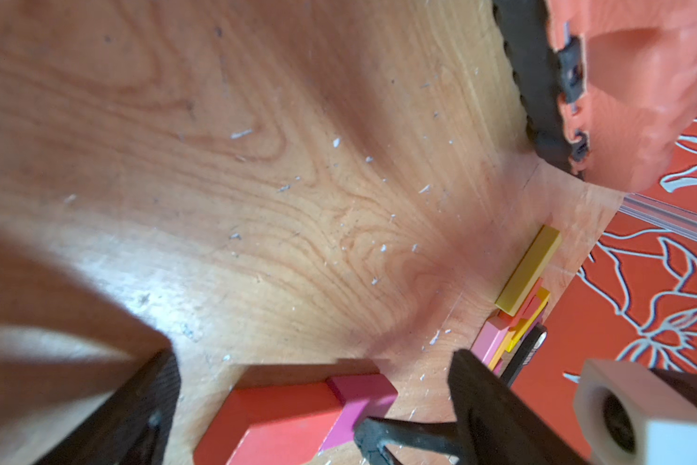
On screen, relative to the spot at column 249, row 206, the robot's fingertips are lower.
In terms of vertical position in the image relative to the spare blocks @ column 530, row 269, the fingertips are further down.
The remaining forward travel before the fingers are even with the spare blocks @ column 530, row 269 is 173 millimeters.
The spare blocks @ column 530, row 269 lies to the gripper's right.
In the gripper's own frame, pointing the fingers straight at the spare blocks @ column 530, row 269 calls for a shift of 211 millimeters right and 115 millimeters down.
